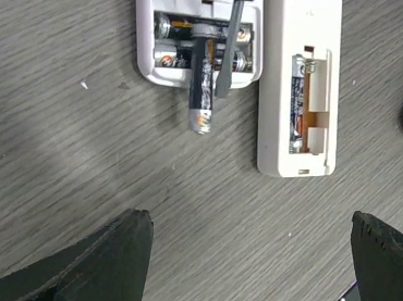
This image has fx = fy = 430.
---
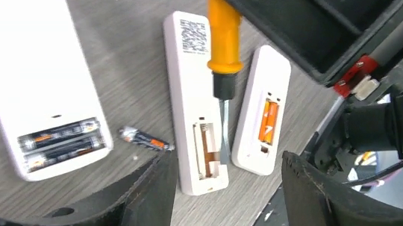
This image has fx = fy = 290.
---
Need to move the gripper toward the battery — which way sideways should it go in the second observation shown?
Left
